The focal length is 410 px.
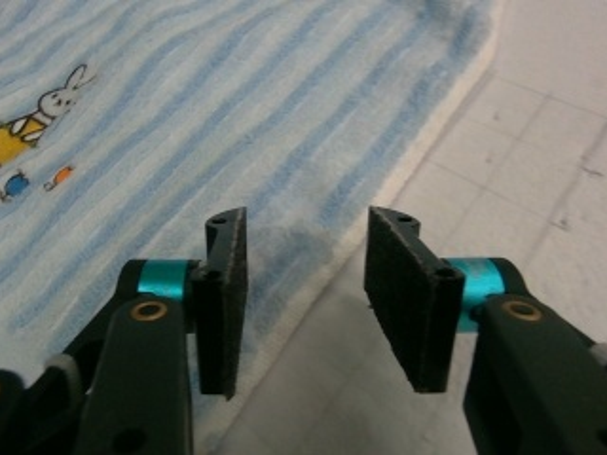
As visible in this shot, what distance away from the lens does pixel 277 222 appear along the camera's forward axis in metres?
0.124

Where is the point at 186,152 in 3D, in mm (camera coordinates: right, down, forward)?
(-40, -26, 139)

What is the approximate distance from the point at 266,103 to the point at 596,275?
11.4 cm

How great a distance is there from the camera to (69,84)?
0.519 ft

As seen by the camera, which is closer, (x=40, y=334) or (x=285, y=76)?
(x=40, y=334)

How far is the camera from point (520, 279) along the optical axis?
79mm

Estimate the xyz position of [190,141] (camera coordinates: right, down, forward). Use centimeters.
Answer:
(-4.0, -3.0, 14.2)

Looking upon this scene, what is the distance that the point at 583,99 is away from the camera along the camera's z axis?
150 millimetres

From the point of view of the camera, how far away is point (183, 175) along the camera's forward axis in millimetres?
133

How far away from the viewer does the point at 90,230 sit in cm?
12.3

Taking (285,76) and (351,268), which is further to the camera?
(285,76)

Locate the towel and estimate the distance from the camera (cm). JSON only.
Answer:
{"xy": [243, 122], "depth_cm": 14.7}

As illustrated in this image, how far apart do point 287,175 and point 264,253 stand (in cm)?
2.9

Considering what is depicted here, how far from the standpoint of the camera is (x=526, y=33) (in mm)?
169

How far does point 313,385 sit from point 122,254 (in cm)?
6.6

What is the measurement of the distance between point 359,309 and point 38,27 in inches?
7.49

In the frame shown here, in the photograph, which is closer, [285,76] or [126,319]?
[126,319]

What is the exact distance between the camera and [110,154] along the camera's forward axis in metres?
0.139
